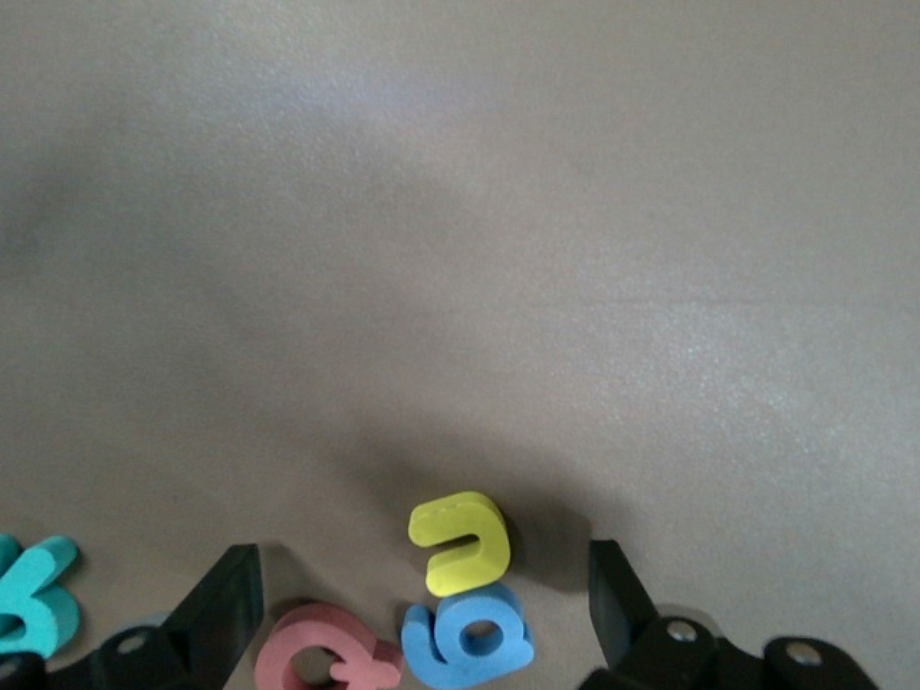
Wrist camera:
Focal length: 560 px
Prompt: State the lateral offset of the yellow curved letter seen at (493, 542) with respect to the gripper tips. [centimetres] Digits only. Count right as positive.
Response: 1.9

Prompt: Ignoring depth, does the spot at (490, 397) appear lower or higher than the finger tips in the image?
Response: higher

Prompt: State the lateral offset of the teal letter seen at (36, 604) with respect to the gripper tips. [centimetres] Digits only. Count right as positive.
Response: -10.5

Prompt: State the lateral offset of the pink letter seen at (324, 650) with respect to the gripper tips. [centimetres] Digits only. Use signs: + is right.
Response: -2.8

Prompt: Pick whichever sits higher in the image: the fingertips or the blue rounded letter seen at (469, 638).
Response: the fingertips

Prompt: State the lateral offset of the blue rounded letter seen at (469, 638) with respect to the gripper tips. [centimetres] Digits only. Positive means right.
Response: 1.2

